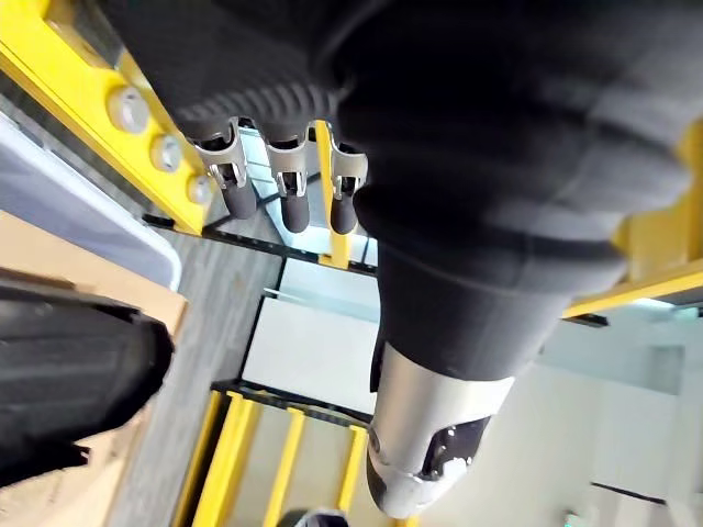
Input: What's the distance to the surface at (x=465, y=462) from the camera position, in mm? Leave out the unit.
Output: 74
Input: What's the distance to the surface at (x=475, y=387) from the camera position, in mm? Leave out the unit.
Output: 62
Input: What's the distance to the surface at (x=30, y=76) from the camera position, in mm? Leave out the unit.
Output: 539
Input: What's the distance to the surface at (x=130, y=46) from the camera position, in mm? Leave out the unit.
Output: 67
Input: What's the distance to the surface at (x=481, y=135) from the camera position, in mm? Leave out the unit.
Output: 45
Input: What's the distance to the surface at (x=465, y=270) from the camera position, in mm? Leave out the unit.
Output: 51
